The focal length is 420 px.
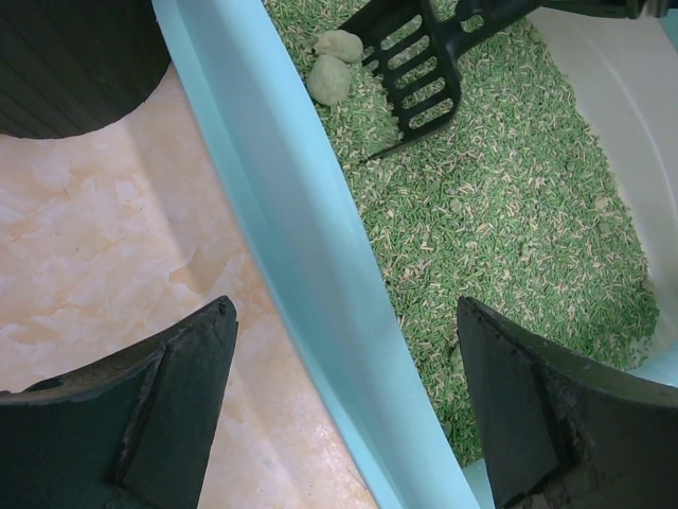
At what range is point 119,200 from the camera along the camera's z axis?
0.30 m

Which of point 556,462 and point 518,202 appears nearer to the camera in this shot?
point 556,462

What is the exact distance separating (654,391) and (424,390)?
0.12 metres

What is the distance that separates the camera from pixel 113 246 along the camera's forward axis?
0.30 m

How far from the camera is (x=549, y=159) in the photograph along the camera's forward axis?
34.3 cm

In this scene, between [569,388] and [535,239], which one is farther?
[535,239]

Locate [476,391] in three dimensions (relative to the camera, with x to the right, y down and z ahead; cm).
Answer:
(4.1, 4.2, 12.7)

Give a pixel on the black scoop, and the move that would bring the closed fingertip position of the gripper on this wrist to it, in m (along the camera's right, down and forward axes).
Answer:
(413, 74), offset (0.047, -0.143, 0.133)

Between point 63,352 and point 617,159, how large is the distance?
461mm

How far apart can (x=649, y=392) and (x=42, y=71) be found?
29.9 cm

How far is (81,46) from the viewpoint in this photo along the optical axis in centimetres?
22.8

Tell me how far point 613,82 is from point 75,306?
45.6 centimetres

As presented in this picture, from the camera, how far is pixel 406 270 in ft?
1.00

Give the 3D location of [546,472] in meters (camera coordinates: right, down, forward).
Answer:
(0.040, 0.043, 0.082)

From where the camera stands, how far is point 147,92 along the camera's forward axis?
31.6 centimetres

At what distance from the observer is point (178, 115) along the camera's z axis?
0.32m

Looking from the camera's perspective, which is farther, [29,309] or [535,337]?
[29,309]

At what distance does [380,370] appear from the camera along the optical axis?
0.18 metres
